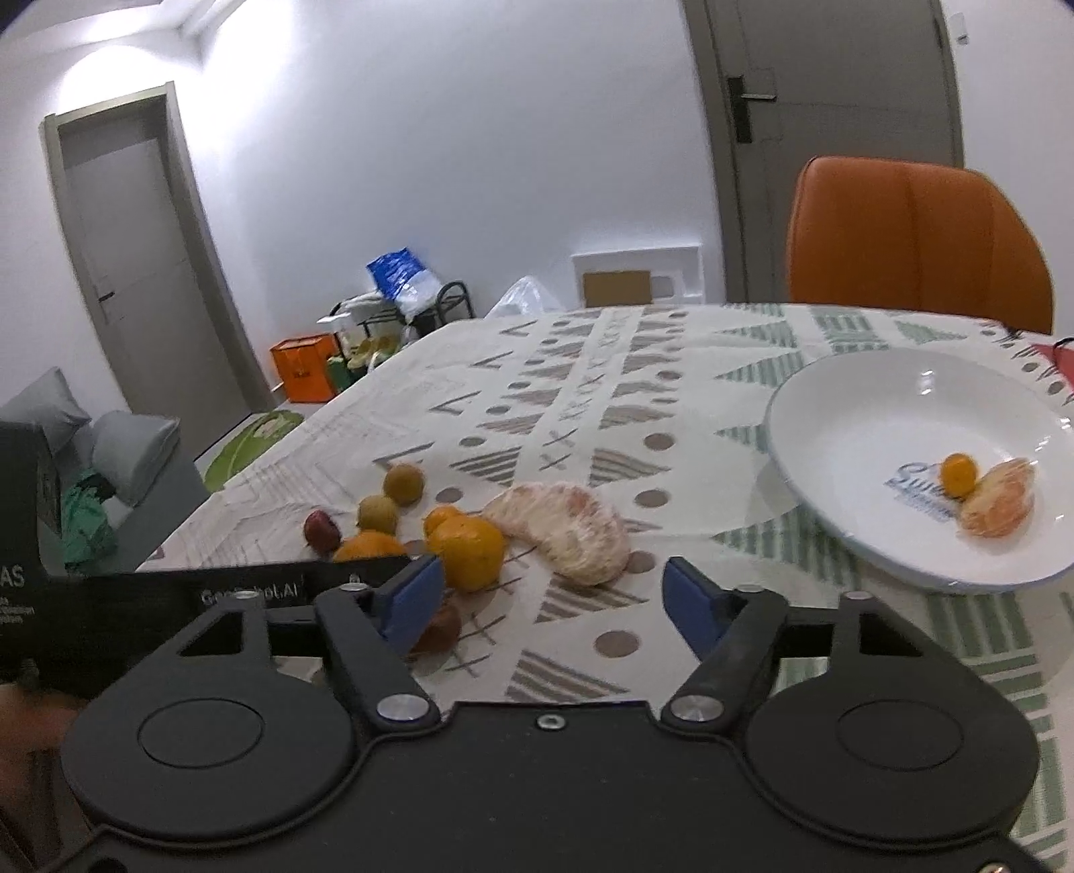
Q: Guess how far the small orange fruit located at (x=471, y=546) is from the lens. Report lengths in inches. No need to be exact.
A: 9 in.
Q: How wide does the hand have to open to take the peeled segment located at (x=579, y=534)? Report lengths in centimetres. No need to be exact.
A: 4 cm.
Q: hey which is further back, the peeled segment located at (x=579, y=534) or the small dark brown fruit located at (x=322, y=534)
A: The small dark brown fruit.
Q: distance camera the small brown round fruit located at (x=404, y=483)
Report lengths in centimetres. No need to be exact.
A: 30 cm.
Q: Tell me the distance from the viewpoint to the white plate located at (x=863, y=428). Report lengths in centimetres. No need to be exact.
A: 26 cm.
